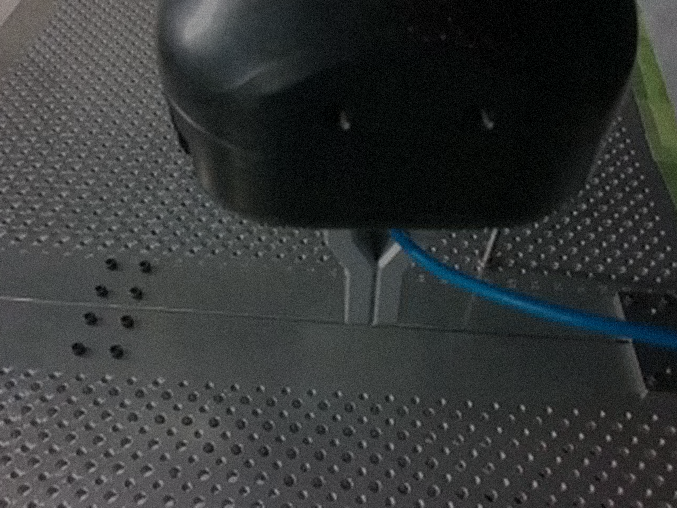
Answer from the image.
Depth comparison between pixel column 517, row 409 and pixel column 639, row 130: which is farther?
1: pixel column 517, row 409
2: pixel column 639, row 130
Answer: 2
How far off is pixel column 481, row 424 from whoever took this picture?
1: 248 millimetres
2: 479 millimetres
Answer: 2
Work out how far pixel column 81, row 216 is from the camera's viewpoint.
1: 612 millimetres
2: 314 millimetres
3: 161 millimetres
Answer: 1
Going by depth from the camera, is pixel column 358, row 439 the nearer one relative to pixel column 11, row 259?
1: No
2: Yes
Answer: 2
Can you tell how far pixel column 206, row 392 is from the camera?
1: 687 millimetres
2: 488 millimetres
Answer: 2
